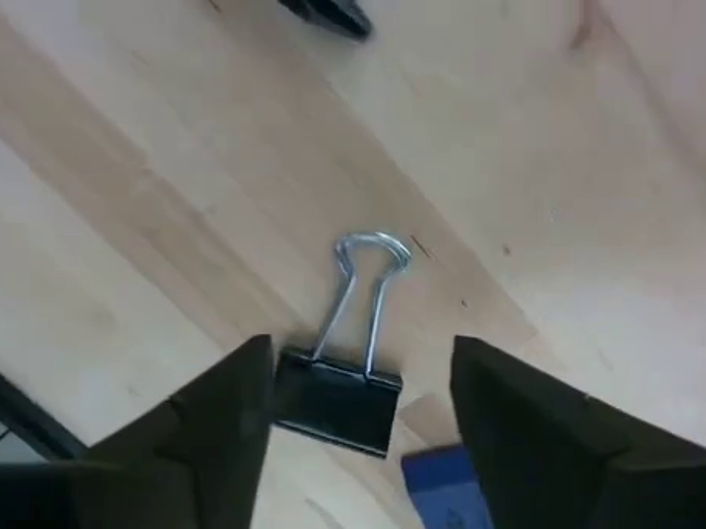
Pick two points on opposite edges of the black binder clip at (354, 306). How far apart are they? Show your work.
Actual size ≈ 5.4 cm
Endpoints: (325, 440), (371, 232)
Size in pixels = √((371 − 325)² + (440 − 232)²) = 213 px
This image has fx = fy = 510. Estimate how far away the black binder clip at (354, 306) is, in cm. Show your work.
Distance = focal length × actual size / size in pixels = 510 × 5.4 / 213 = 12.9 cm
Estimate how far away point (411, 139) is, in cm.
10.4
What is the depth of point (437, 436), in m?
0.137
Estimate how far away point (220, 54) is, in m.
0.105
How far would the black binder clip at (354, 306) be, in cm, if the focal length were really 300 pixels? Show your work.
Distance = focal length × actual size / size in pixels = 300 × 5.4 / 213 = 7.6 cm
